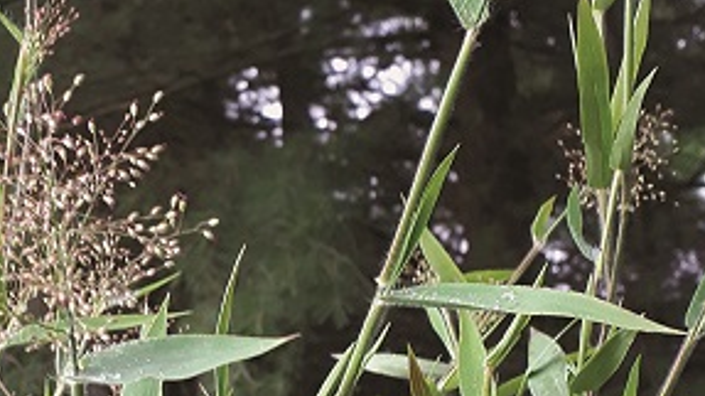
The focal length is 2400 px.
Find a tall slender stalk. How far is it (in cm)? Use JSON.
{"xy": [347, 370], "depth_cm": 76.7}
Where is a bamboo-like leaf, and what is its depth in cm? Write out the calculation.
Location: (521, 303)
Opposite edges: (386, 291), (674, 328)
Apparent span = √((674 − 386)² + (328 − 291)²) = 290 px
Physical span ≈ 9.1 cm
Depth = focal length × physical span ÷ apparent span = 2400 × 9.1 ÷ 290 = 75.3 cm
